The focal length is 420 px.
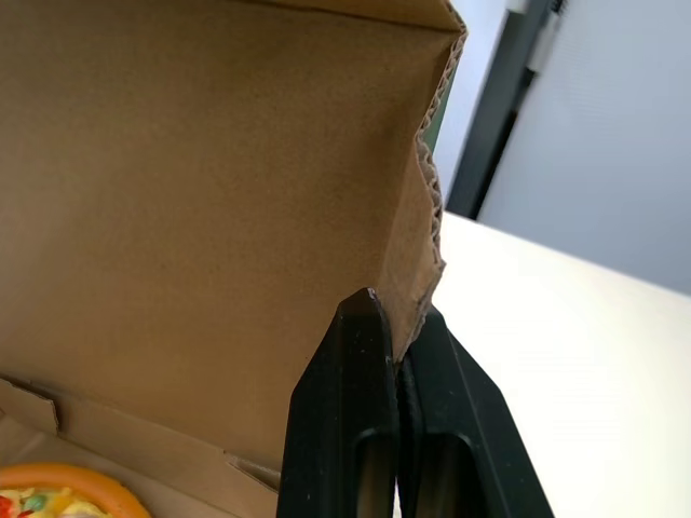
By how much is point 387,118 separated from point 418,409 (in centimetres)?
6.4

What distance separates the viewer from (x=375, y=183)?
0.103 meters

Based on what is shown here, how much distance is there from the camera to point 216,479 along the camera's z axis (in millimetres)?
208

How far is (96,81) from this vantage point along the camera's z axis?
4.46 inches

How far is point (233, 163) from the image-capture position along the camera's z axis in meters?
0.112

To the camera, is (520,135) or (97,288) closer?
(97,288)

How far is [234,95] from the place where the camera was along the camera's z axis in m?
0.103

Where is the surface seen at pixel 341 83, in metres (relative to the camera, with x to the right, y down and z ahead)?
(-0.001, -0.040, 0.095)

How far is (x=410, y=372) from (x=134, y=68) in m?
0.102

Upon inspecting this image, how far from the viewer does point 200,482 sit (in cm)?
21.5

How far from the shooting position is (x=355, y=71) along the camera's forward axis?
93 millimetres

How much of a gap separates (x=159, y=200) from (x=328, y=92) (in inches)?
2.48

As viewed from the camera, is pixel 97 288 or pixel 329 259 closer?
pixel 329 259

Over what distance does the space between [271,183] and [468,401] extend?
0.244 ft

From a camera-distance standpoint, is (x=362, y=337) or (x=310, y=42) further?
(x=310, y=42)

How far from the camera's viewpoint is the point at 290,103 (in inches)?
3.93

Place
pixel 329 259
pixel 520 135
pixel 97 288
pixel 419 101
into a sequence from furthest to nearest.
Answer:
pixel 520 135, pixel 97 288, pixel 329 259, pixel 419 101

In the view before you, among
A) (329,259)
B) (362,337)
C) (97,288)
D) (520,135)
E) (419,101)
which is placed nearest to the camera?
(362,337)

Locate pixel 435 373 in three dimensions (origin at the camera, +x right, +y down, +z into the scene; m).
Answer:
(0.014, 0.018, 0.065)

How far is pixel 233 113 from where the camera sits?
4.14 inches

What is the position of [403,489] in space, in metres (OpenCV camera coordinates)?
(0.009, 0.035, 0.064)

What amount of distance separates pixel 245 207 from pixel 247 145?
1.8cm

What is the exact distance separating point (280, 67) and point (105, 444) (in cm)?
22.5
